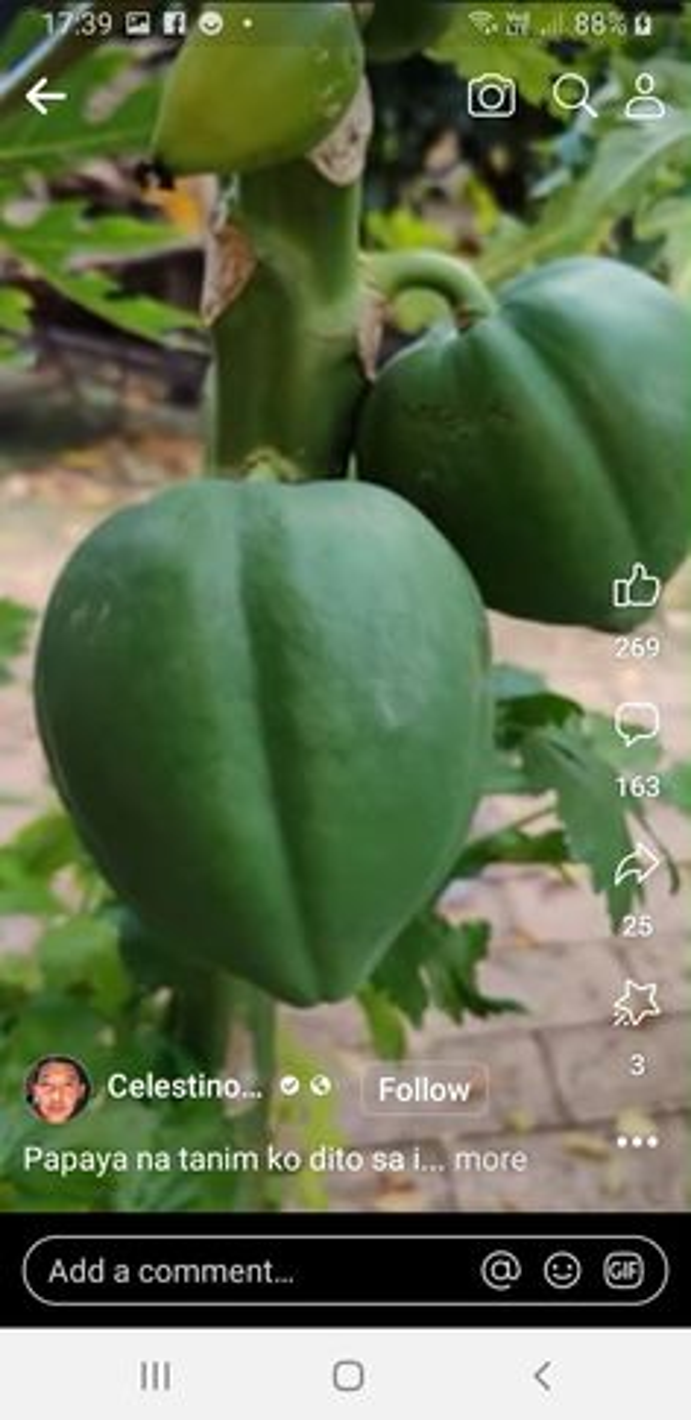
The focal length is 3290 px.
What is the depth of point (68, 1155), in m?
1.337
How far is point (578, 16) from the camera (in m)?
1.206
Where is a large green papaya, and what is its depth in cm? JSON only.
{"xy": [270, 718], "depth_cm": 103.9}
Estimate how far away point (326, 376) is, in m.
1.127
